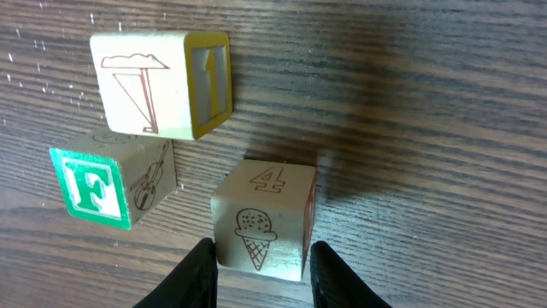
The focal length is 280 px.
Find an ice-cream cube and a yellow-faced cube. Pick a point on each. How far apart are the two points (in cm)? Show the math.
Ice-cream cube: at (260, 210), depth ≈ 8.3 cm
Yellow-faced cube: at (158, 81), depth ≈ 7.6 cm
Gap in the image plane ≈ 4.6 cm
Depth gap = 8.3 - 7.6 = 0.7 cm
Distance = √(gap in the image plane² + depth gap²) = √(4.6² + 0.7²) = 4.7 cm
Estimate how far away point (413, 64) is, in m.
0.084
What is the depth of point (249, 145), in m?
0.110
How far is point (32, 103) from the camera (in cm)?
13.4
